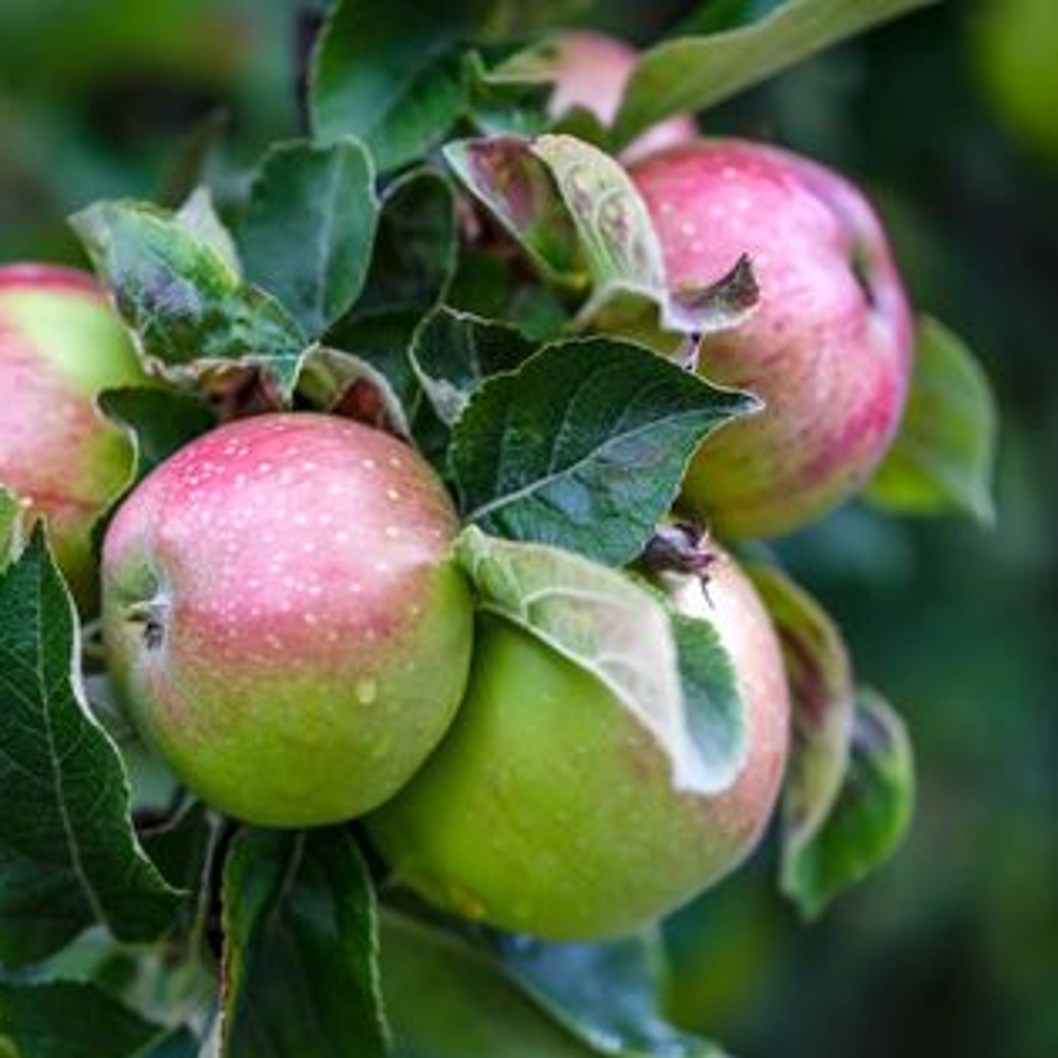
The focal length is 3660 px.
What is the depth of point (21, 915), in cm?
66.2
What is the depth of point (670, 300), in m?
0.629
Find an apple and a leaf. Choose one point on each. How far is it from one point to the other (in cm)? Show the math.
Apple: at (582, 784), depth ~ 61.4 cm
Leaf: at (15, 780), depth ~ 63.1 cm
Difference across the image ~ 9.6 cm
Depth difference = 63.1 - 61.4 = 1.7 cm
Straight-line distance = sqrt(difference across the image**2 + depth difference**2) = sqrt(9.6**2 + 1.7**2) = 9.7 cm
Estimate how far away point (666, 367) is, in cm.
61.0
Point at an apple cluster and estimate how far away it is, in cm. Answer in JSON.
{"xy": [371, 589], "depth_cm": 60.3}
